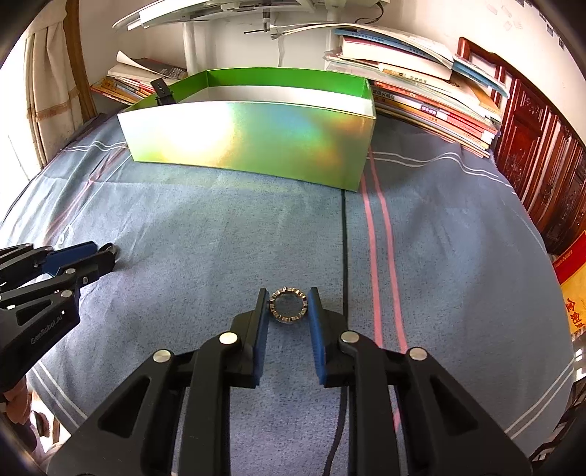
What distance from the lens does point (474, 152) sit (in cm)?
27.6

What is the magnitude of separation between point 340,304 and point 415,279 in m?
0.060

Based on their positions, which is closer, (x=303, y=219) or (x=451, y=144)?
(x=303, y=219)

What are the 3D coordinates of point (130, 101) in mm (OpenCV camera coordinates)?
(-422, -361, 401)

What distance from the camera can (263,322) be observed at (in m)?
0.095

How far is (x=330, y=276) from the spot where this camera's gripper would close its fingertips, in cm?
3.0

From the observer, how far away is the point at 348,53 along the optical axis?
9.05 inches

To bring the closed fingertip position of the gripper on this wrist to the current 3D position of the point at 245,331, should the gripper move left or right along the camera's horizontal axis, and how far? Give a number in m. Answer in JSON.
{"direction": "left", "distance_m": 0.019}

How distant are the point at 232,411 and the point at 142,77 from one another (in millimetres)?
613

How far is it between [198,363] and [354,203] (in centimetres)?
16.5

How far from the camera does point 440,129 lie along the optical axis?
285 millimetres

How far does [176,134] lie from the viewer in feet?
0.612

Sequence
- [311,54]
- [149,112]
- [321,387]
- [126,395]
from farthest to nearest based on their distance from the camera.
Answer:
[311,54]
[149,112]
[321,387]
[126,395]

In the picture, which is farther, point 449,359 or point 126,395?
point 449,359

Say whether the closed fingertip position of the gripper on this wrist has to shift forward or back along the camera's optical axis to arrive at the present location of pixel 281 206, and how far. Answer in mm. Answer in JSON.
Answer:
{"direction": "forward", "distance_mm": 51}

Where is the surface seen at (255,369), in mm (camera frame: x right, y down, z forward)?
(-11, 45, 67)

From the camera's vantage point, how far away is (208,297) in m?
0.130

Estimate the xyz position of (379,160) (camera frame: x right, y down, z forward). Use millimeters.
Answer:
(101, -87, 229)

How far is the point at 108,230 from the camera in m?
0.162

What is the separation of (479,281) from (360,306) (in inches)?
4.43

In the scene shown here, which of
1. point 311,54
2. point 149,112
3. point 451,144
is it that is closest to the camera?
point 149,112

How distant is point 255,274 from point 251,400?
0.077 m

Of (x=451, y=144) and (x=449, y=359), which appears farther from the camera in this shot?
(x=451, y=144)

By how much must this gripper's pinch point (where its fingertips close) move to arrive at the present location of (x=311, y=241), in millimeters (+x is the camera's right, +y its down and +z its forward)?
(14, -34, 30)

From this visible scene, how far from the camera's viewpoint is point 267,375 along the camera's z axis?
0.101m

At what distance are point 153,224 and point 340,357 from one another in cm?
17.4

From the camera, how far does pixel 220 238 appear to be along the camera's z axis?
0.160 m
